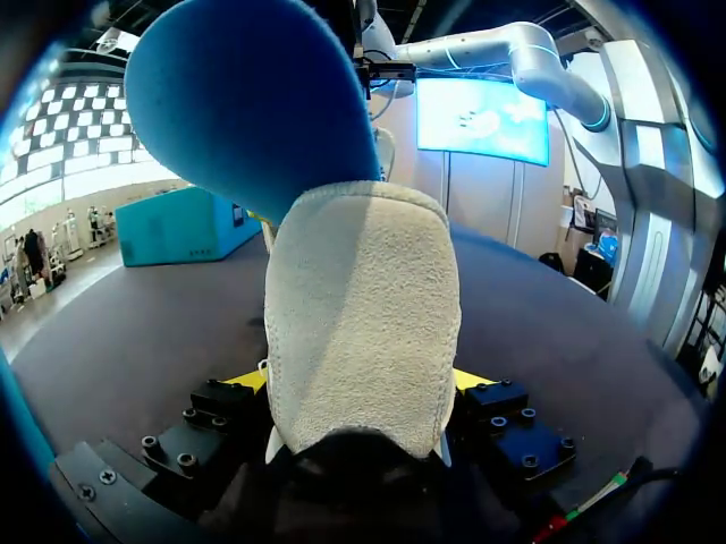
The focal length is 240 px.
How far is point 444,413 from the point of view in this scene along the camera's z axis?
60 mm

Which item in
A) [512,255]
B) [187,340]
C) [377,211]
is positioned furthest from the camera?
[512,255]

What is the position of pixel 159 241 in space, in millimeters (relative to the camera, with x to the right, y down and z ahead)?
(-397, -71, 346)

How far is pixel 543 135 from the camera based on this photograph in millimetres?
1131

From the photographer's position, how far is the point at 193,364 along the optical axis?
0.489ft

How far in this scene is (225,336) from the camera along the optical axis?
0.622 feet

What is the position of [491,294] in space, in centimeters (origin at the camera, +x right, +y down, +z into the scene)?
(17.0, 2.1, 27.8)

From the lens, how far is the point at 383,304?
6.0cm

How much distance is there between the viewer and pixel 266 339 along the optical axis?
191 millimetres

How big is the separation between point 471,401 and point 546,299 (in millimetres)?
292

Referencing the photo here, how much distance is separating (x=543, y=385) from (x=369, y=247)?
177 millimetres

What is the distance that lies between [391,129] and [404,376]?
229.3 cm

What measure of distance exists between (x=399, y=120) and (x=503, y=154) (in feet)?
3.195

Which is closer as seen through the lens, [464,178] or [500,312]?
[500,312]

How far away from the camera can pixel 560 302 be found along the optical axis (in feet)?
0.822

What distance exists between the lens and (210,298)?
0.253m

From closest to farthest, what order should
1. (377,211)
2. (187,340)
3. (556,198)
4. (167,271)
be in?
(377,211), (187,340), (167,271), (556,198)

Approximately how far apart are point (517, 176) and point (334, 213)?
8.731 feet

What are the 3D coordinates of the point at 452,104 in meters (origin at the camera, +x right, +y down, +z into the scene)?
(0.700, -1.325, 1.386)

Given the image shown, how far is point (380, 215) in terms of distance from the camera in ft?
0.203

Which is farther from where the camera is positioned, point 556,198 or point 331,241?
point 556,198

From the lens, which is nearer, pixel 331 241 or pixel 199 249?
pixel 331 241

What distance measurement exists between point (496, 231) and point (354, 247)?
2607mm
